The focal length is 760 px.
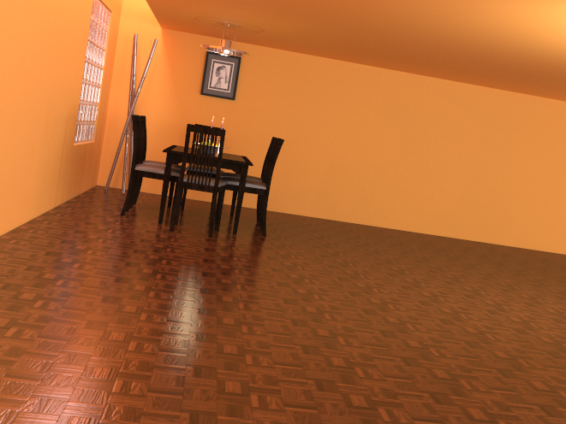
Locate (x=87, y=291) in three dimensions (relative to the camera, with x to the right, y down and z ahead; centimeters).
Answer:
(-88, 36, 347)

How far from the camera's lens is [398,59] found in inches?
281

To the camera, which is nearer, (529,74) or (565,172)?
(529,74)

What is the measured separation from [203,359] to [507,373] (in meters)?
1.30

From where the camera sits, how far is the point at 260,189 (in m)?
6.14

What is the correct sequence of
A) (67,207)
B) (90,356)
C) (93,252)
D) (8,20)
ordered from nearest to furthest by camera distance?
(90,356), (8,20), (93,252), (67,207)

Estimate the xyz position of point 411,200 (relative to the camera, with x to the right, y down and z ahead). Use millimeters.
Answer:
(1423, -128, 8340)

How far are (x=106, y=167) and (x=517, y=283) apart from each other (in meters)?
4.40

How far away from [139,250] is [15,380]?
2.43 metres

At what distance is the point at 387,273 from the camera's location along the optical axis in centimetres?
524

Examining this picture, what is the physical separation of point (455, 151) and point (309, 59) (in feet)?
6.24

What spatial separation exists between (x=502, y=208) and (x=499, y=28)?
4.05m

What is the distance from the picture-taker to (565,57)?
538 centimetres

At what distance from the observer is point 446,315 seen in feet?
13.6

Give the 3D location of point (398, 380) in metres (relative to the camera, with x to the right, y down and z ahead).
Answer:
(0.43, 0.63, 2.82)

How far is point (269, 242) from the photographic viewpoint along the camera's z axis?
5.87 meters

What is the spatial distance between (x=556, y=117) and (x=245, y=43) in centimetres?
356

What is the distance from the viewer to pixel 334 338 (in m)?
3.28

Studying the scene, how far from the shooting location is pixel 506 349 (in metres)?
3.57

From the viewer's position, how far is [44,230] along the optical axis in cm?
487

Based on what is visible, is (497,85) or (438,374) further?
(497,85)

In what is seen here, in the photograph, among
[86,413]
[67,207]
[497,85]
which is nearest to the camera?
[86,413]

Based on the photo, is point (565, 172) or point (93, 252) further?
point (565, 172)
